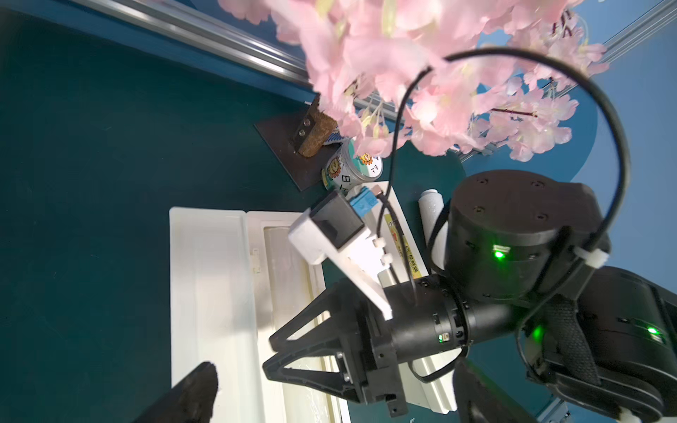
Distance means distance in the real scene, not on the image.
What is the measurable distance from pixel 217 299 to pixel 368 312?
15.6 centimetres

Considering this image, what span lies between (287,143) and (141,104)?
21.2cm

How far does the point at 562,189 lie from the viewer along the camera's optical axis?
0.153 m

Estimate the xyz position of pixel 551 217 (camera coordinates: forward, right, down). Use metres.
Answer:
(0.141, 0.129, -0.005)

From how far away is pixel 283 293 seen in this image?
281mm

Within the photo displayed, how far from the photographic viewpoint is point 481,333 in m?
0.180

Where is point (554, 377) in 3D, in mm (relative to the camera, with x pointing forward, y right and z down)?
(170, 159, 102)

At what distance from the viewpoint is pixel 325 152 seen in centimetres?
47.7

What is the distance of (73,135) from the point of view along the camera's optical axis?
279 mm

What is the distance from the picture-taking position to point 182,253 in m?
0.230

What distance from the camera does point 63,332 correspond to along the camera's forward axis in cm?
22.5

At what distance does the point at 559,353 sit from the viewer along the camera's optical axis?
0.169m

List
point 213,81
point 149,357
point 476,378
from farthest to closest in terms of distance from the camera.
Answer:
point 213,81 → point 149,357 → point 476,378

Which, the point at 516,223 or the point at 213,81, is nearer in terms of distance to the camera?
the point at 516,223

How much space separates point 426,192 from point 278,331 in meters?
0.476

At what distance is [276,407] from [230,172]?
0.292m

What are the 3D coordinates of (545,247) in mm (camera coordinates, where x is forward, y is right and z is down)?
(142, 126, 12)

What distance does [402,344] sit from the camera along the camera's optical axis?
0.577 ft

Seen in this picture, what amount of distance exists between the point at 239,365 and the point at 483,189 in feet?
0.825

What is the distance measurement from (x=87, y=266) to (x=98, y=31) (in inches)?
12.11

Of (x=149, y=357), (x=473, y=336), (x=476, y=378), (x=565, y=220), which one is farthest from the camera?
(x=149, y=357)

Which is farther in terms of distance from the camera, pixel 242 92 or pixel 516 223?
pixel 242 92
